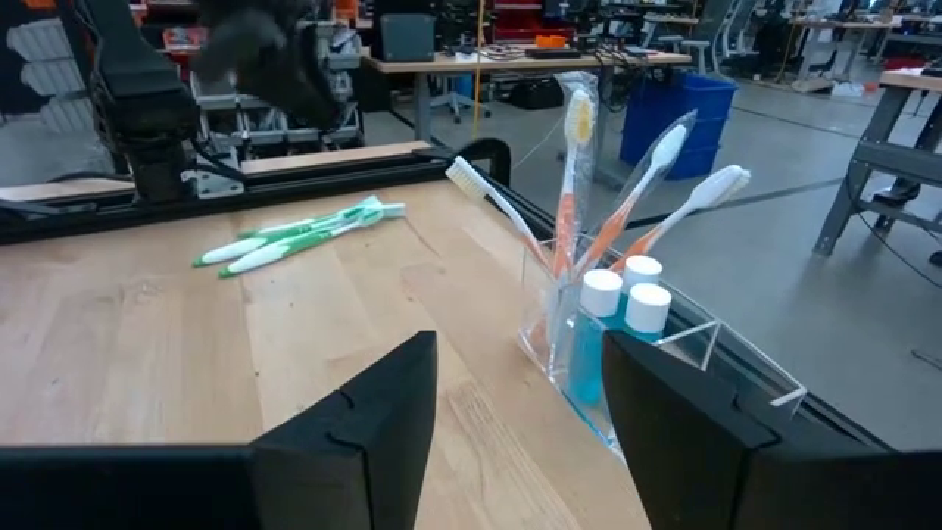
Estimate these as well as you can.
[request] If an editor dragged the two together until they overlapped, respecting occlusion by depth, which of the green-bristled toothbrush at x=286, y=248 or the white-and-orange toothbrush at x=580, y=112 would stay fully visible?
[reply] The white-and-orange toothbrush
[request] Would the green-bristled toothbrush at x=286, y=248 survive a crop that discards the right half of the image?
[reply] Yes
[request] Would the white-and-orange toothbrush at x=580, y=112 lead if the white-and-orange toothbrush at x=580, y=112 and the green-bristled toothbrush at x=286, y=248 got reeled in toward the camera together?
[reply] Yes
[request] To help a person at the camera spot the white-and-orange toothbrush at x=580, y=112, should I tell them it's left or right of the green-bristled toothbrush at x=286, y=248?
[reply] Right
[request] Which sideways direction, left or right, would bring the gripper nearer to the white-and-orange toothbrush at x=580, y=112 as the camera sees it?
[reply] Right
